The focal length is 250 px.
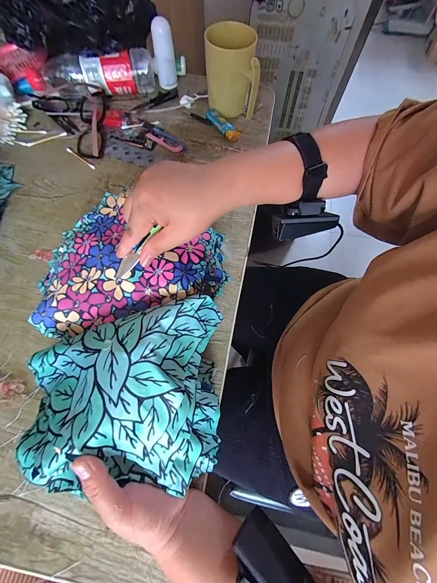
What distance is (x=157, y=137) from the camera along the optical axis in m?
0.443

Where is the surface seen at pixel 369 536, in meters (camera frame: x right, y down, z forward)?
(0.100, 0.161, 0.162)

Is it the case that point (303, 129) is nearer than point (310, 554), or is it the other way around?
point (310, 554)

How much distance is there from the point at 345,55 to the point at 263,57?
35.2cm

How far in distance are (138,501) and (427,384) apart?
9.35 inches

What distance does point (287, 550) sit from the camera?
198 millimetres

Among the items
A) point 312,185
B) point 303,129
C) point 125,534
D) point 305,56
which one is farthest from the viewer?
point 303,129

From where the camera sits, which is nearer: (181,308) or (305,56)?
(181,308)

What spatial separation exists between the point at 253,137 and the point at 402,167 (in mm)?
317

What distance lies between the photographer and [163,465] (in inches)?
8.94

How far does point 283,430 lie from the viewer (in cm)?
32.0

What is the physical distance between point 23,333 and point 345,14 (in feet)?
4.853

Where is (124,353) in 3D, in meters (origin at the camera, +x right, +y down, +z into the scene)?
(-0.085, 0.056, 0.221)

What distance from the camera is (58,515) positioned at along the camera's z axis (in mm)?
251

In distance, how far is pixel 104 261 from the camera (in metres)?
0.271

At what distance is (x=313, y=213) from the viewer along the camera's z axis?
27.3cm

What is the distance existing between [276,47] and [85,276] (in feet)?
4.364

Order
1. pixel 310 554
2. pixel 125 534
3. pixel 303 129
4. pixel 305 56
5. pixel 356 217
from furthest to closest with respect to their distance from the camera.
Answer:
pixel 303 129
pixel 305 56
pixel 310 554
pixel 356 217
pixel 125 534

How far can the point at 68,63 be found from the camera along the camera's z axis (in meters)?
0.451

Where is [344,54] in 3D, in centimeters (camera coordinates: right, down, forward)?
(53.8, -101.2, 105.5)

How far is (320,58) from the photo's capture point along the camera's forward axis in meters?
1.057

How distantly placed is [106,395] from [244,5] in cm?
143.3

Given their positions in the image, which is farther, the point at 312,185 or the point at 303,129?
the point at 303,129
